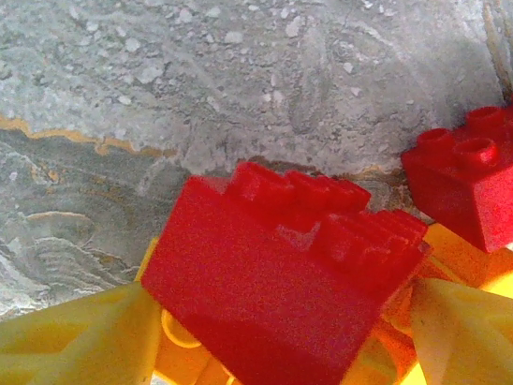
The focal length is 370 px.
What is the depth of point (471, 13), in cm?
10.3
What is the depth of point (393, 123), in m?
0.107
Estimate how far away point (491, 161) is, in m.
0.082
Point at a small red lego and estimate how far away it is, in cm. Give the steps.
Position in the image: (273, 265)
Endpoints: (171, 213), (372, 325)
Apparent size = sqrt((372 - 171)**2 + (325 - 213)**2) = 230 px
Real size ~ 4.2 cm
Distance = focal length * real size / apparent size = 370 * 4.2 / 230 = 6.8 cm
